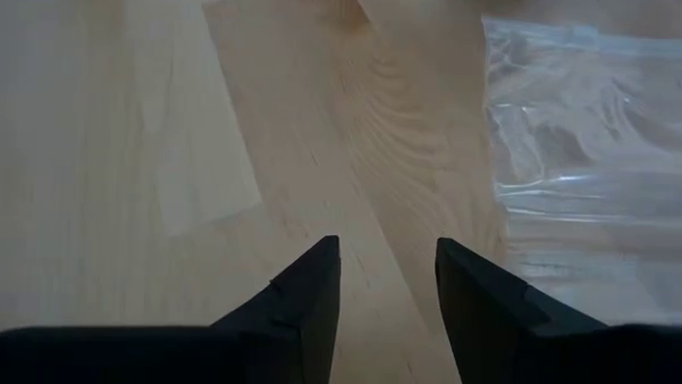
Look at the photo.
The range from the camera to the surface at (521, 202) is 16.0 centimetres.
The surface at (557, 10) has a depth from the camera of 20.7 centimetres.
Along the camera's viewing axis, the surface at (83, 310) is 14.7 centimetres out.
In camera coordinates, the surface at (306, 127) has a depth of 17.9 centimetres.
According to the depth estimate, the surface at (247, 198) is 16.5 centimetres from the camera.
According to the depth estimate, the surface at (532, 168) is 16.6 centimetres from the camera.
